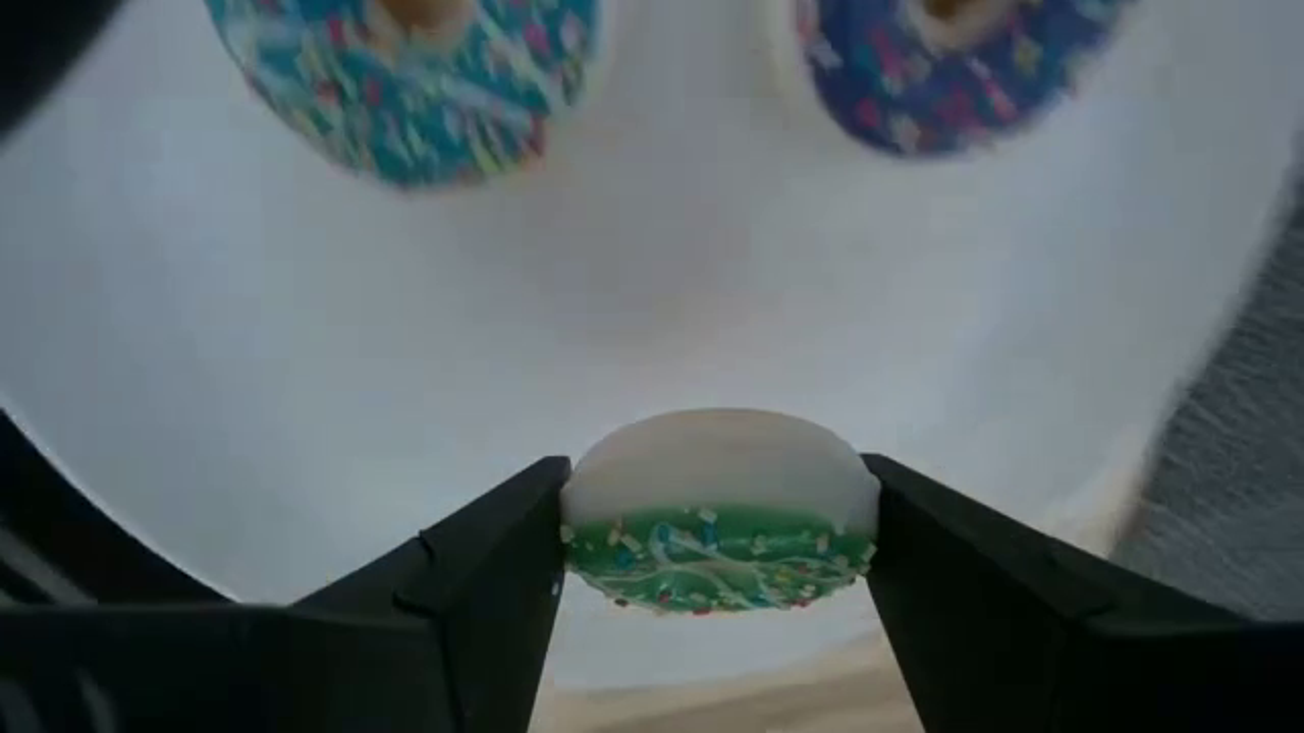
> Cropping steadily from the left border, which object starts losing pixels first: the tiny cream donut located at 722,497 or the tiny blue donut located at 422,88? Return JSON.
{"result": "the tiny blue donut"}
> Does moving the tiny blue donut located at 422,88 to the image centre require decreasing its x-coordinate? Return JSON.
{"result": "no"}
